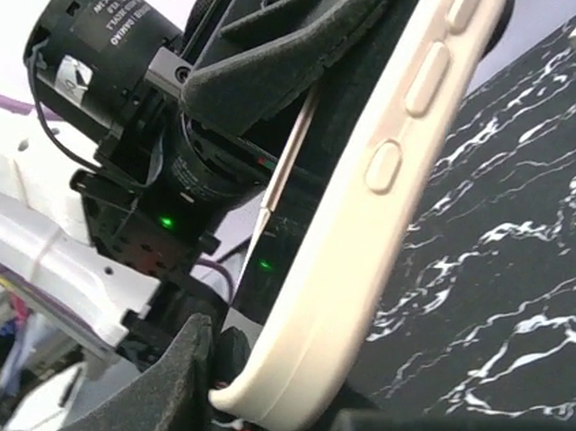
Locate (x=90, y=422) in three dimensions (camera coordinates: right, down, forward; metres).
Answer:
(-0.027, 0.028, 0.079)

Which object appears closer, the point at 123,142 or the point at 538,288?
the point at 123,142

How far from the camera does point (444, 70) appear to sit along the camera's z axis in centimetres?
10.1

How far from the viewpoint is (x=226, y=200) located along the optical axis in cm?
27.7

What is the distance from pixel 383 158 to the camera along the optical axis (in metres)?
0.092

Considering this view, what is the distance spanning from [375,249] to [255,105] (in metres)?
0.081

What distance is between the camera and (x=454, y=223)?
524 millimetres

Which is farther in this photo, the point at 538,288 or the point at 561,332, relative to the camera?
the point at 538,288

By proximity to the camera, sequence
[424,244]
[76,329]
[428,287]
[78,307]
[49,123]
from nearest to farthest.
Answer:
[49,123]
[78,307]
[428,287]
[424,244]
[76,329]

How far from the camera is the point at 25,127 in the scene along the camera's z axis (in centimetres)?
33.2

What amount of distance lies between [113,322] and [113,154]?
0.628 ft

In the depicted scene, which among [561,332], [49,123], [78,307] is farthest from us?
[78,307]

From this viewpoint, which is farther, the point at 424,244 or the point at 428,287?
the point at 424,244

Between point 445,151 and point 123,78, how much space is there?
44.0 cm

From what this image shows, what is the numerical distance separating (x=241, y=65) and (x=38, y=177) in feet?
0.722

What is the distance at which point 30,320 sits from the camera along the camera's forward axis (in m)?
1.012

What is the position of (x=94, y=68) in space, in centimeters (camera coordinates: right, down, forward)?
(-7.9, -6.0, 24.6)

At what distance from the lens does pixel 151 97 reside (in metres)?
0.256

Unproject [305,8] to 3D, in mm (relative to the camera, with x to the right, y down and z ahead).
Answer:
(4, -52, 154)

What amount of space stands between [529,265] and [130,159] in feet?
0.968

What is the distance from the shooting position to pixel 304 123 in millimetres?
137

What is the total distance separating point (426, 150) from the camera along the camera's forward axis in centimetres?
9.4

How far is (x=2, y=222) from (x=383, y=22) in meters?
0.382
